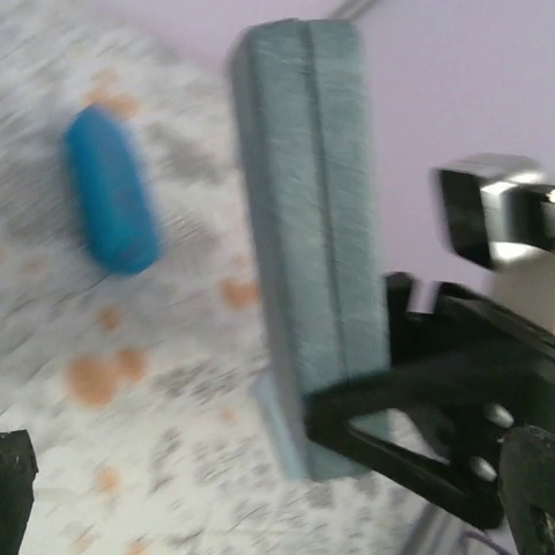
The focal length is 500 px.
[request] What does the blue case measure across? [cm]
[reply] approximately 5.3 centimeters
